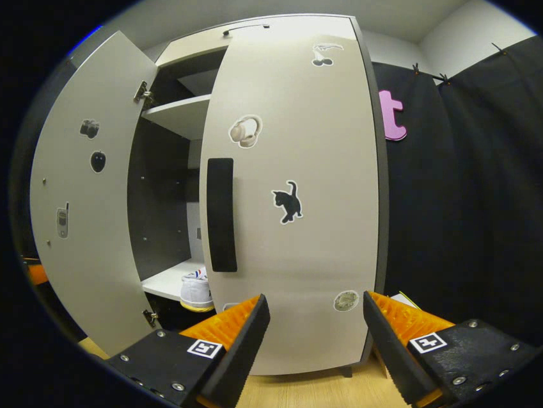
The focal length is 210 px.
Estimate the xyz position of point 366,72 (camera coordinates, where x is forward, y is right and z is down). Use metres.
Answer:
(0.264, 0.156, -0.271)

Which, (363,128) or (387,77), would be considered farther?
(387,77)

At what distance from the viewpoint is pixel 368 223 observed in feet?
0.847

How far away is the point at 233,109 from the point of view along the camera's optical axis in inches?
10.13

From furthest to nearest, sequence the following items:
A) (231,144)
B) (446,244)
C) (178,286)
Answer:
(446,244)
(178,286)
(231,144)

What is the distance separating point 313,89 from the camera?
0.850ft

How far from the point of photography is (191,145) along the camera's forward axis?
0.640 m

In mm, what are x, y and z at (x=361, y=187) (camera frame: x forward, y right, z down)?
(258, 122, -26)

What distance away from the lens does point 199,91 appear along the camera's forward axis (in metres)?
0.556

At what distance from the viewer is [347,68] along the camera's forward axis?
26.2cm

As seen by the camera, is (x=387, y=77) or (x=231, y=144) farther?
(x=387, y=77)

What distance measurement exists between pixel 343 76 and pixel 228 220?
304mm

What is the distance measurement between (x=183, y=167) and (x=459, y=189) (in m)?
1.112

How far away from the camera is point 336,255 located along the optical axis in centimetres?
25.9

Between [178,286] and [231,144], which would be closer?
[231,144]

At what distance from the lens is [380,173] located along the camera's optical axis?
0.259 metres

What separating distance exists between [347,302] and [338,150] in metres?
0.256

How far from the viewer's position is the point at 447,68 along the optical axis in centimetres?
95.2

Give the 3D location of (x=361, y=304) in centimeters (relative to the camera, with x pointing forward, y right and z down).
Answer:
(26.4, 13.4, 18.3)

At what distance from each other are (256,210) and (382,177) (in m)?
0.185

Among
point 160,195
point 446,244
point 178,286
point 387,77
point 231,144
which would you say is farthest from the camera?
point 387,77

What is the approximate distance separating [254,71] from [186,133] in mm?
378

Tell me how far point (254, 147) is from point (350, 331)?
35.9 cm
